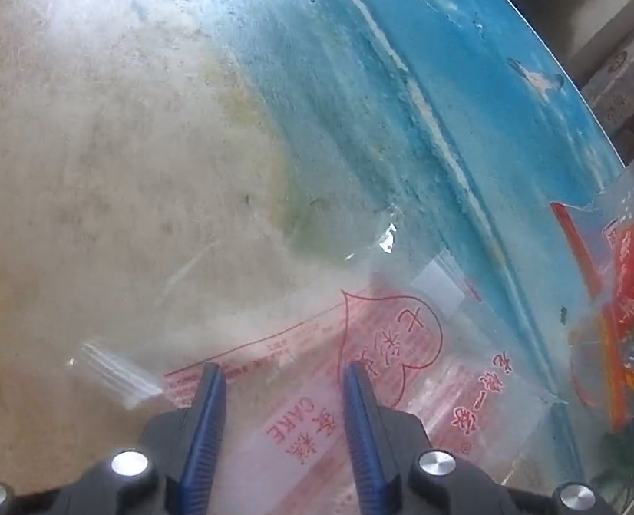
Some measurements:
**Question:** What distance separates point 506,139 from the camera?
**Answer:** 26.7 cm.

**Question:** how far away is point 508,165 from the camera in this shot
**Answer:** 25.5 cm.

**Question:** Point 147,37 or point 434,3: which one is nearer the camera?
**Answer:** Point 147,37.

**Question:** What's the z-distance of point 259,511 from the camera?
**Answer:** 11.6 cm.

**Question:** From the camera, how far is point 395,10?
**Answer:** 28.2 cm.

